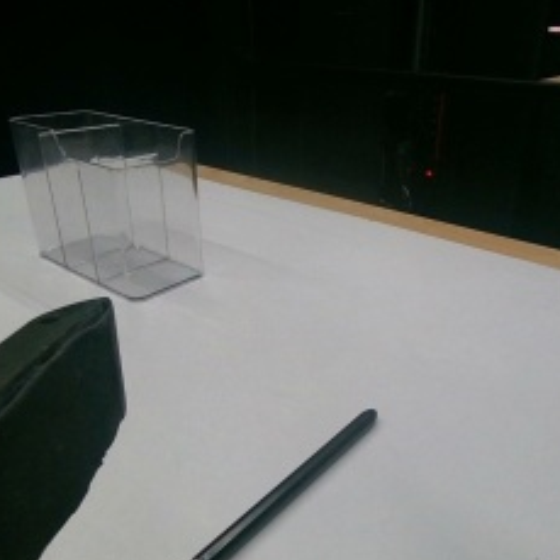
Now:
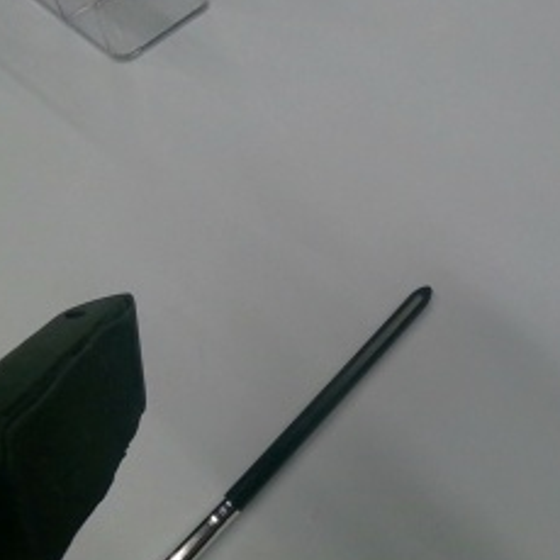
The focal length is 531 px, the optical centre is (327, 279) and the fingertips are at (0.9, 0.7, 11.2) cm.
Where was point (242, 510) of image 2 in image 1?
out of view
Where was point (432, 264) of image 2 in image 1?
[374, 401]
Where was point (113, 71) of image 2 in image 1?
[128, 307]
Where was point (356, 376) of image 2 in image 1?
[316, 468]
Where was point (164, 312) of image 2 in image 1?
[146, 436]
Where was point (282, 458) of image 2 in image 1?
[253, 528]
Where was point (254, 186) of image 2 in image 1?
[232, 363]
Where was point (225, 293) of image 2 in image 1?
[201, 423]
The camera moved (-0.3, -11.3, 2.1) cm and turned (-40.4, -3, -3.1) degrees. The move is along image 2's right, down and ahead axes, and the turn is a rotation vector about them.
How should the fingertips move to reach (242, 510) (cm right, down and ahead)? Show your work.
In image 1: out of view, so can't triangulate
Estimated depth: about 17.0 cm
Right of the camera = (x - centre x) * depth / focal length = (242 - 327) * 17.0 / 531 = -2.7 cm
Down from the camera = (y - centre y) * depth / focal length = (510 - 279) * 17.0 / 531 = 7.4 cm
Offset = (right, down, depth) - fingertips = (-2.7, 7.4, 17.0) - (0.9, 0.7, 11.2) = (-3.6, 6.7, 5.8) cm
Between the fingers? no
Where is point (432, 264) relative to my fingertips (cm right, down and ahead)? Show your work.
In image 1: (374, 401)
Lens distortion: small
Corrected for the turn = (374, 401) rotated by (40.4, 3, 3.1) degrees = (413, 6)
Disparity in y = 6 - 264 = -258 px
Pixels from centre = 6 - 279 = -273 px
Depth = (focal length * move down - pixels from centre * move ahead) / disparity = (531 * (-11.3) - (-273) * 2.1) / (-258) = (-6000.3 - (-573.3)) / (-258) = -5427 / (-258) = 21.0 cm
Right of the camera = (x - centre x) * depth / focal length = (432 - 327) * 21.0 / 531 = 4.2 cm
Down from the camera = (y - centre y) * depth / focal length = (264 - 279) * 21.0 / 531 = -0.6 cm
Offset = (right, down, depth) - fingertips = (4.2, -0.6, 21.0) - (0.9, 0.7, 11.2) = (3.3, -1.3, 9.8) cm
Between the fingers? no
